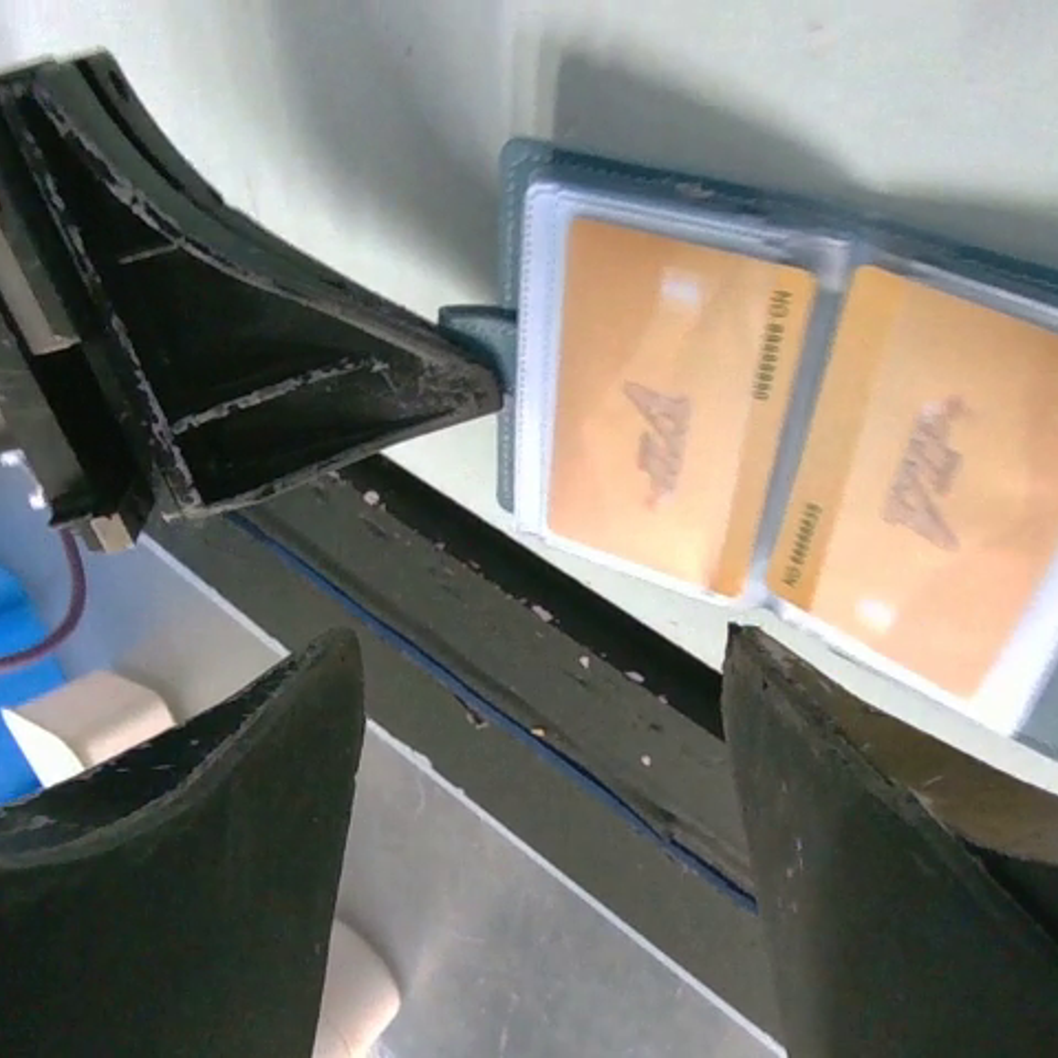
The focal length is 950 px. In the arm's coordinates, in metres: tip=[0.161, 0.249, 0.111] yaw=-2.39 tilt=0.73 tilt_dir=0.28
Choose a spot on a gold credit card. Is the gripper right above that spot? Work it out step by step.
Gold credit card: pixel (684, 309)
Where the gripper would land: (789, 444)
Gap right in the picture ≈ -0.026 m
Gap up in the picture ≈ 0.025 m
Picture right, in the arm's axes = (cos(yaw), sin(yaw)) = (cos(-2.39), sin(-2.39)) = (-0.731, -0.683)
Picture up, in the arm's axes = (-sin(yaw), cos(yaw)) = (0.683, -0.731)
Move = gap right × picture right + gap up × picture up = -0.026 × (-0.731, -0.683) + 0.025 × (0.683, -0.731) = (0.036, -0.001) m
Goal = tip + move = (0.161, 0.249) + (0.036, -0.001) = (0.197, 0.248) m
Distance to move = √(0.036² + (-0.001)²) = 0.036 m
Lined up (within 0.02 m)? 0.036 ≥ 0.02, so no
